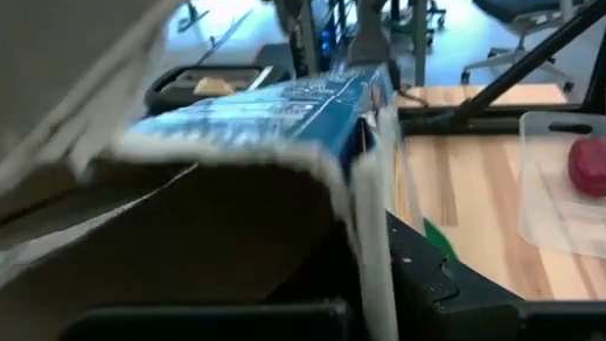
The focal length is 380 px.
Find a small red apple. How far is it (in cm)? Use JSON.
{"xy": [594, 154], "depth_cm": 50.2}
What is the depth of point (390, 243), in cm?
8.1
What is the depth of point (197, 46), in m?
3.733
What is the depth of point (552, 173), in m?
0.559
